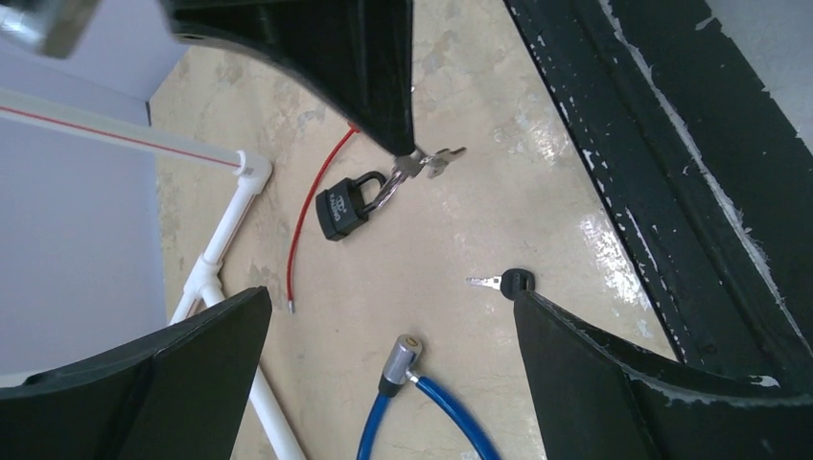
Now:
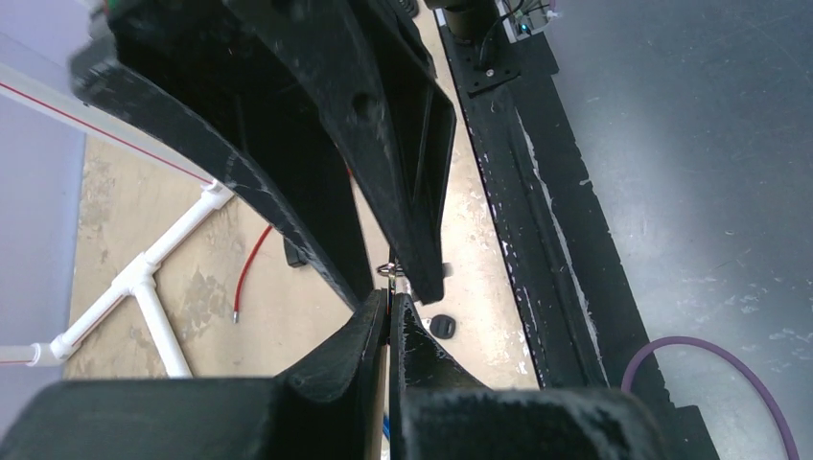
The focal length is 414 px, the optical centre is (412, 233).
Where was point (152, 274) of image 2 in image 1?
[216, 274]
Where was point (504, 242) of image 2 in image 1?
[586, 151]
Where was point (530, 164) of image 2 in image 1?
[608, 26]
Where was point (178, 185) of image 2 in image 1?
[223, 179]
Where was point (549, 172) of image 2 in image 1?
[641, 27]
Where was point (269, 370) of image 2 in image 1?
[332, 360]
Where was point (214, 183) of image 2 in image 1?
[242, 165]
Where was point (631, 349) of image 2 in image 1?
out of view
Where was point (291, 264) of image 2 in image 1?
[331, 238]
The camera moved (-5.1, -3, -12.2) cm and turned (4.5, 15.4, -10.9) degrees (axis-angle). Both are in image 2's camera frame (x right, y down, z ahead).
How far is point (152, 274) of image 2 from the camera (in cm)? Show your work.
In image 1: (216, 274)
Lens distortion: small
Without the rotation = (216, 274) rotated by (-4.5, -15.4, 10.9) degrees = (44, 261)
Shift in x = 44 − 152 = -108 px
Pixels from centre = 44 − 412 = -368 px
Depth = (focal length × move right − pixels from centre × move ahead) ÷ shift = (414 × (-5.1) − (-368) × (-12.2)) ÷ (-108) = (-2111.4 − 4489.6) ÷ (-108) = -6601 ÷ (-108) = 61.1 cm
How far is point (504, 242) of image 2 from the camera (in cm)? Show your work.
In image 1: (586, 151)
Lens distortion: small
Without the rotation = (586, 151) rotated by (-4.5, -15.4, 10.9) degrees = (473, 210)
Shift in y = 210 − 242 = -32 px
Pixels from centre = 210 − 233 = -23 px
Depth = (focal length × move down − pixels from centre × move ahead) ÷ shift = (414 × (-3) − (-23) × (-12.2)) ÷ (-32) = (-1242 − 280.6) ÷ (-32) = -1522.6 ÷ (-32) = 47.6 cm
